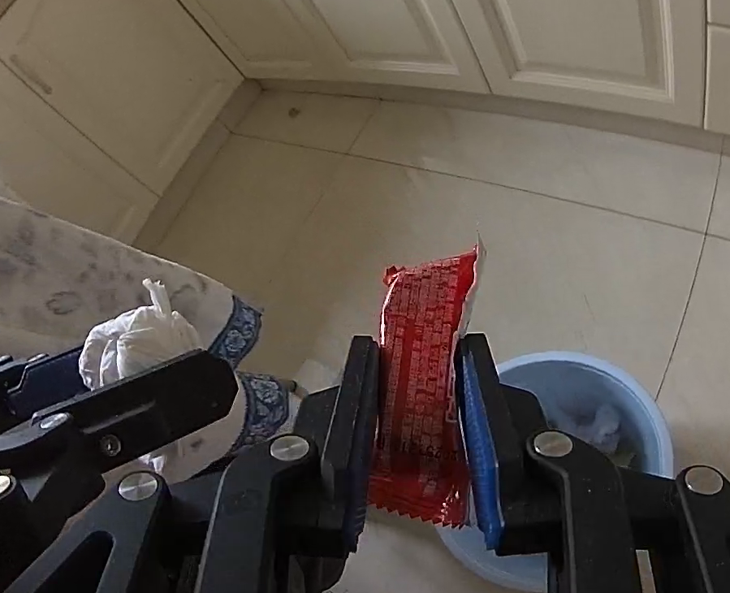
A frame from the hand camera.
Comparing the red foil snack wrapper at (426, 330) with the bin at (585, 387), the nearer to the camera is the red foil snack wrapper.
The range from the camera to the spot at (185, 222) is 125.2 cm.
Comparing the spot at (595, 294) with the spot at (399, 413), the nearer to the camera is the spot at (399, 413).
In this image, the depth of the spot at (293, 58) is roughly 108.3 cm.
